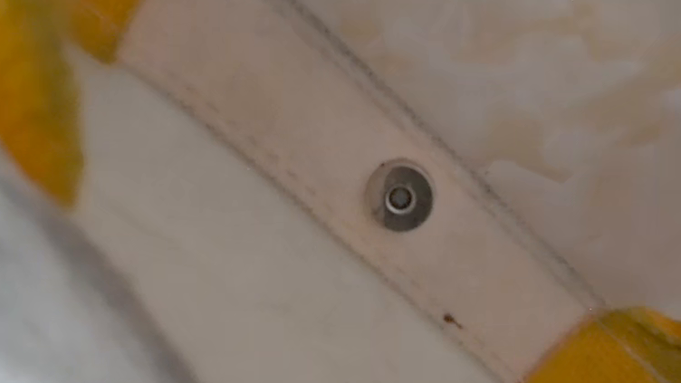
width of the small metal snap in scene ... 1.6 centimetres.
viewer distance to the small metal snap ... 13.7 centimetres.
